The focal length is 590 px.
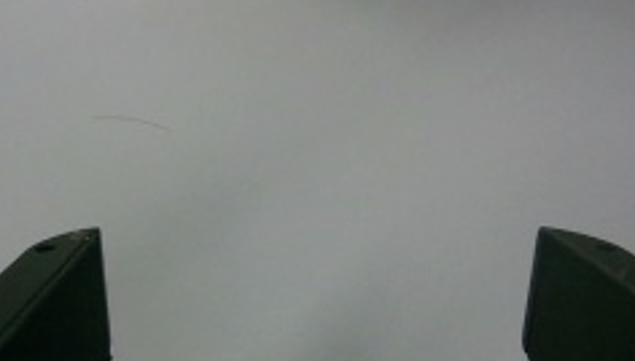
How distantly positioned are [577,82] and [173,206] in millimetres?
173

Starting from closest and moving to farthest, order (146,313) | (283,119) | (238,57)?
(146,313), (283,119), (238,57)

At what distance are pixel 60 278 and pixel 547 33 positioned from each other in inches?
9.80

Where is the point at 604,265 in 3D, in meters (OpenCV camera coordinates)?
(0.042, 0.013, 0.088)

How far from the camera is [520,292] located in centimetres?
18.8

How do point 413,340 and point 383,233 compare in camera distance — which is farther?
point 383,233

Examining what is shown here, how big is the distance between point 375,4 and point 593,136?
4.37 inches

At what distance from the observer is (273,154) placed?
8.50 inches

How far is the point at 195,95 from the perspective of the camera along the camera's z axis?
9.15 inches

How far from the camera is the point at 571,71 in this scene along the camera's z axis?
0.257m

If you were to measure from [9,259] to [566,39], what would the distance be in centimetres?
24.3

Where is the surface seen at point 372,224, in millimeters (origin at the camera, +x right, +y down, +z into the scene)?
(18, 15, 200)

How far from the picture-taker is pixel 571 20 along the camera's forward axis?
0.915ft

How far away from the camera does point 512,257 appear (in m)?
0.196

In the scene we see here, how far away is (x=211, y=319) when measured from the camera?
173 mm

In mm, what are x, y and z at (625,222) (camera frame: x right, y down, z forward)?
(106, 15, 209)

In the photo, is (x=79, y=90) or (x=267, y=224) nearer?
(x=267, y=224)

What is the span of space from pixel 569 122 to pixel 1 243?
0.699 ft

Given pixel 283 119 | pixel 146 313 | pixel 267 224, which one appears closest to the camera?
pixel 146 313

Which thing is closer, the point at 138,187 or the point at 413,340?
the point at 413,340

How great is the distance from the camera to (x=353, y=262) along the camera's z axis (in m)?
0.189

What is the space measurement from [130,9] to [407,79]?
0.128 metres

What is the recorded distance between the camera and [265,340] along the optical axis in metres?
0.170
